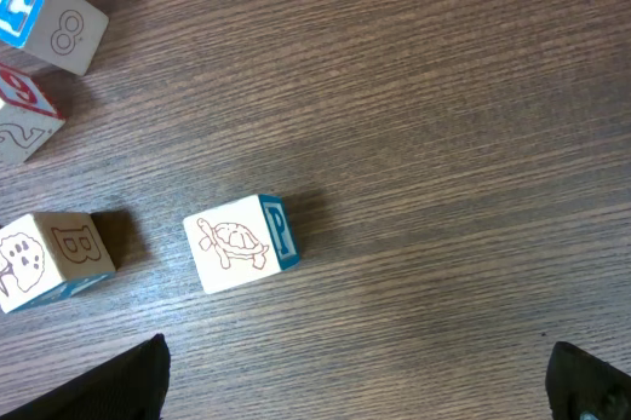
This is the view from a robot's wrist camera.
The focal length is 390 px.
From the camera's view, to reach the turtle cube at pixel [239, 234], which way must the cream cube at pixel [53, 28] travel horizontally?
right
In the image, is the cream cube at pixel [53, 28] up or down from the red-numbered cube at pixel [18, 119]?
up
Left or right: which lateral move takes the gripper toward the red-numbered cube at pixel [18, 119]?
left
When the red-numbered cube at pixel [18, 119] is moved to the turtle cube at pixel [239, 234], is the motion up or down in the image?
down
